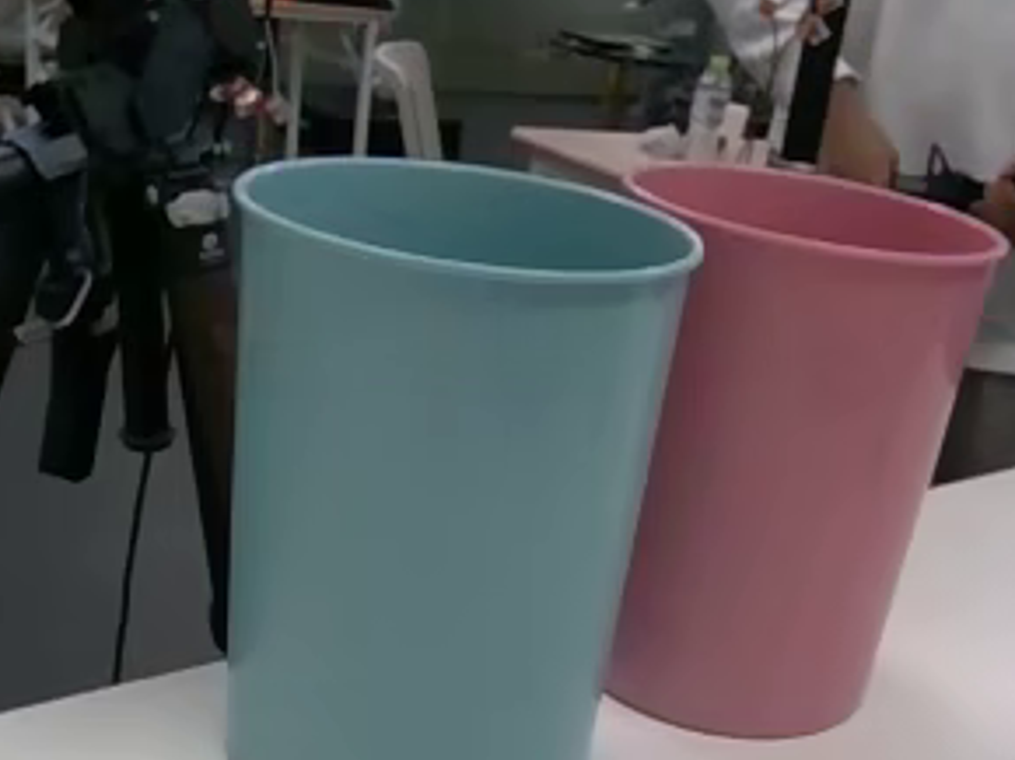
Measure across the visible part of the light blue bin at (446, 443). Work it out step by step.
Real size ≈ 13.2 cm
Opposite edges: (237, 501), (639, 509)
Apparent size = √((639 - 237)² + (509 - 501)²) = 402 px
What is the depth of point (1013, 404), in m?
1.216
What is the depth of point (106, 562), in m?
2.156
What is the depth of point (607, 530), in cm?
44.8
